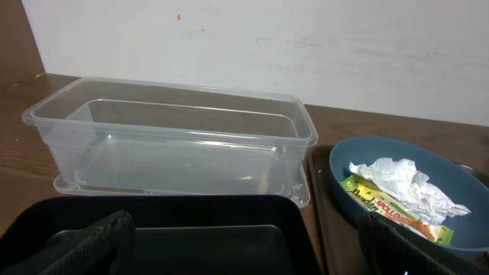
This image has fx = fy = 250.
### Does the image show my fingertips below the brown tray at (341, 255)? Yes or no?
No.

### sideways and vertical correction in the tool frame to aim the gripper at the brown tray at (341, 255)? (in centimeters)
Right by 10.4 centimeters, down by 16.0 centimeters.

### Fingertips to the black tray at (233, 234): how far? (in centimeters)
19.6 centimeters.

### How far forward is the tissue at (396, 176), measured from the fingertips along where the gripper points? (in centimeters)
21.8 centimeters.

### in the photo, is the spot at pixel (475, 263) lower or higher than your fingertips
Lower.

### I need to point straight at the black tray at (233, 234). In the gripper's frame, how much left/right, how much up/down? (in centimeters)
Left by 1.4 centimeters, down by 14.6 centimeters.

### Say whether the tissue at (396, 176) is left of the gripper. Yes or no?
No.

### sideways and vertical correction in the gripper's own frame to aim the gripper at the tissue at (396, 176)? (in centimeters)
Right by 21.1 centimeters, down by 13.0 centimeters.

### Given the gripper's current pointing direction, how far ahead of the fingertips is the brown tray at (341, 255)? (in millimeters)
113 millimeters.

